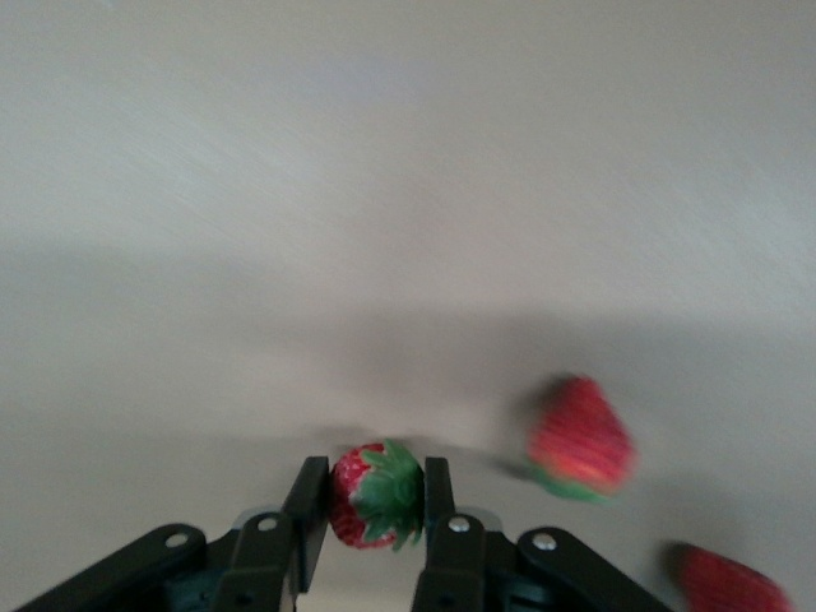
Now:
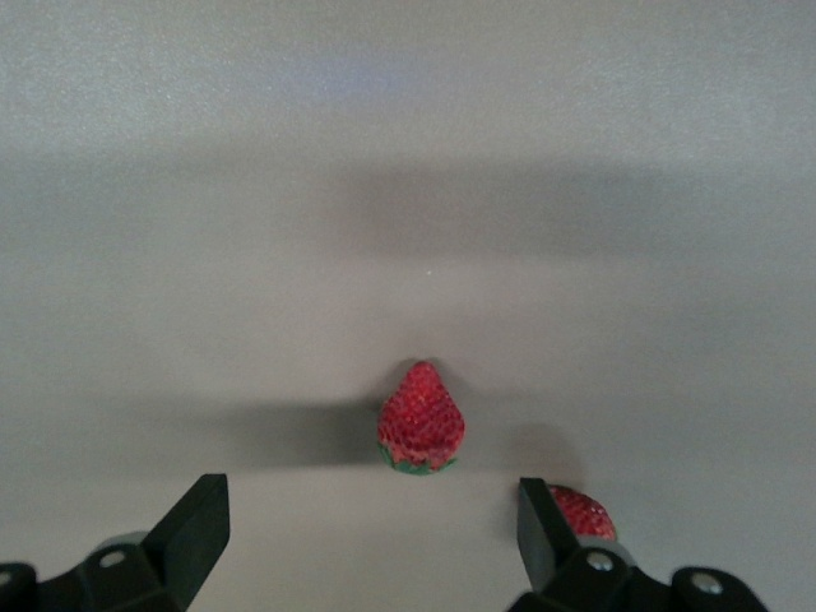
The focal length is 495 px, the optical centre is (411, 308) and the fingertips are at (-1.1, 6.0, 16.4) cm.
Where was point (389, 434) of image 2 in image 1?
[552, 444]
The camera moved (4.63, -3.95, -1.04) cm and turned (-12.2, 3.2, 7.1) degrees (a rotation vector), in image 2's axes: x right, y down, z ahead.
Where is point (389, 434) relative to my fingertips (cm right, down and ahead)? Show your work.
Match in image 1: (552, 444)
Lens distortion: small
With the camera's turn undone = (552, 444) rotated by (12.2, -3.2, -7.1) degrees = (527, 319)
Shift in x = 527 - 389 = 138 px
Pixels from centre = 527 - 411 = 116 px
Depth = (focal length · move right - pixels from centre · move ahead) / shift = (495 · 4.63 - 116 · (-1.04)) / 138 = (2291.85 - (-120.64)) / 138 = 2412.49 / 138 = 17.5 cm
Right of the camera = (x - centre x) · depth / focal length = (389 - 411) · 17.5 / 495 = -0.8 cm
Down from the camera = (y - centre y) · depth / focal length = (434 - 308) · 17.5 / 495 = 4.5 cm
Offset = (right, down, depth) - fingertips = (-0.8, 4.5, 17.5) - (-1.1, 6.0, 16.4) = (0.3, -1.5, 1.1) cm
Between the fingers? maybe
